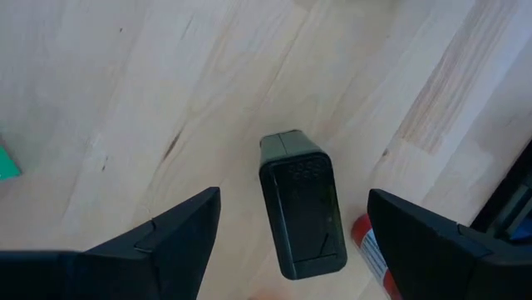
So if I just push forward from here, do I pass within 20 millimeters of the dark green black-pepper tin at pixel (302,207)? Yes.
